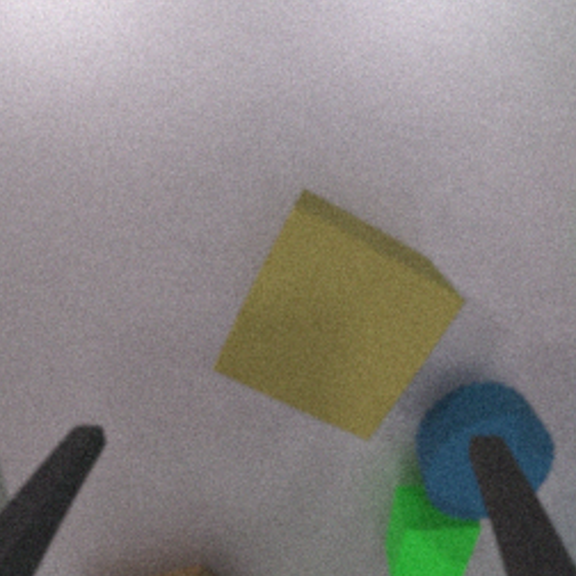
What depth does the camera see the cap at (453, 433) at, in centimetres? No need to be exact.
About 15cm
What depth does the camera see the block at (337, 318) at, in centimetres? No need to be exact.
About 11cm
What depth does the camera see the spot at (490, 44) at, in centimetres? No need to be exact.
About 13cm
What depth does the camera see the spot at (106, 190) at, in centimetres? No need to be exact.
About 16cm
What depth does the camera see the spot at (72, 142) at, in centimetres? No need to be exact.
About 15cm
